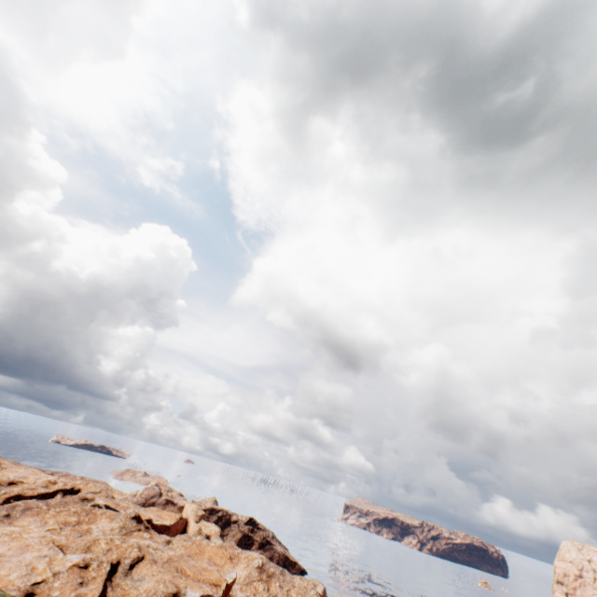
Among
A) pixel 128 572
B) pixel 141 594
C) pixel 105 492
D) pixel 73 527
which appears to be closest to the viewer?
pixel 141 594

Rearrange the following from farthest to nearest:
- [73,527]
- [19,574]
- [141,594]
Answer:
[73,527]
[141,594]
[19,574]

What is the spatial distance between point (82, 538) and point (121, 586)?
15.0m

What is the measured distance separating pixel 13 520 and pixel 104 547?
51.8 feet

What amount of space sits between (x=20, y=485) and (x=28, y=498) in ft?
23.3

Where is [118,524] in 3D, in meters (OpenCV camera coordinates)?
(-31.22, 39.12, 51.62)

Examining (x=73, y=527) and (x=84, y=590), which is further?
(x=73, y=527)

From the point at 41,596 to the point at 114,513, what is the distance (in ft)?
101

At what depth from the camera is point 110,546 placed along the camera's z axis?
38.3 m

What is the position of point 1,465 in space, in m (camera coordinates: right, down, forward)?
(-66.00, 36.99, 66.31)

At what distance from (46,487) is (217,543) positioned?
125ft

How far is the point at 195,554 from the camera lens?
46.3 metres

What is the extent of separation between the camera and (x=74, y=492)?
65812 millimetres

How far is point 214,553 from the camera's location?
48188 mm

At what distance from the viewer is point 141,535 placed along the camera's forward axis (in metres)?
51.2

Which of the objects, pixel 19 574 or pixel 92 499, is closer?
pixel 19 574

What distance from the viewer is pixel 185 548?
47219mm

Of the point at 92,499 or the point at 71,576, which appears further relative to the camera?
the point at 92,499

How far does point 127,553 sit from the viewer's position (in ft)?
126

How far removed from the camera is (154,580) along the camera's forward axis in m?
34.9

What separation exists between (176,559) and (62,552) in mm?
15069

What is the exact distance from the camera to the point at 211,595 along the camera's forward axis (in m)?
35.8

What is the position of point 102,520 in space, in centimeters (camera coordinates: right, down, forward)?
(-3419, 3873, 5197)
